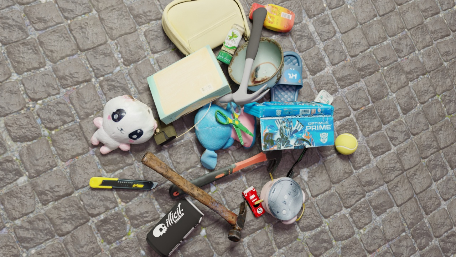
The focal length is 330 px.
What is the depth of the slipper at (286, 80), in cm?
97.5
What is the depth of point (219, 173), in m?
0.890
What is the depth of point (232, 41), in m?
0.885
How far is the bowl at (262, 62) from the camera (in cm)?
92.8
